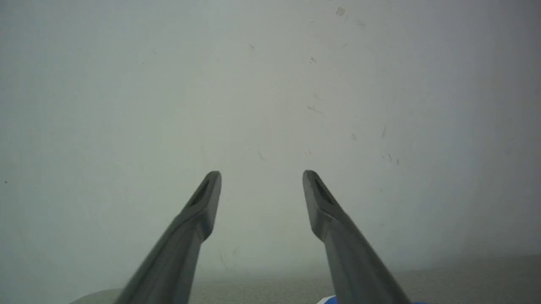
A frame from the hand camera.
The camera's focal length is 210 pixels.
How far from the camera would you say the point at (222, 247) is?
Approximately 50.8 centimeters

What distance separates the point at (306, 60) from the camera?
Approximately 40.5 centimeters

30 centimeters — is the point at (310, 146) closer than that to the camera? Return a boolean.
False

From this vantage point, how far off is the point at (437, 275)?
Approximately 37.7 centimeters

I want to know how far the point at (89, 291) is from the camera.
Approximately 54.8 centimeters

